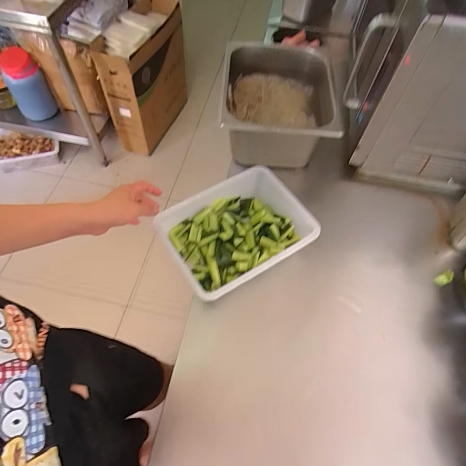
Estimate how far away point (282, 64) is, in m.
0.722
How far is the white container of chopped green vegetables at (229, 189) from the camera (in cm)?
64.7
